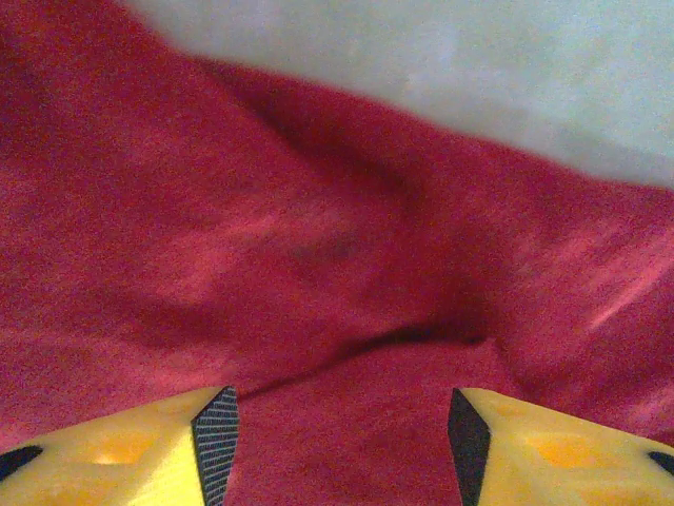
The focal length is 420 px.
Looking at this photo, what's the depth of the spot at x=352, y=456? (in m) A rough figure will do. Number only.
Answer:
0.12
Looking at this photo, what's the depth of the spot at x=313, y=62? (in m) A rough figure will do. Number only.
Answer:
0.08
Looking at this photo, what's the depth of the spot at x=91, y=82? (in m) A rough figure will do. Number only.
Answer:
0.07
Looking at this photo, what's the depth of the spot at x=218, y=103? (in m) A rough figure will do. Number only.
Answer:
0.08
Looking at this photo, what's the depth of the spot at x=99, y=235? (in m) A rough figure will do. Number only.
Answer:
0.08
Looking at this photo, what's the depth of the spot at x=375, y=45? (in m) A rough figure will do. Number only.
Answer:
0.08
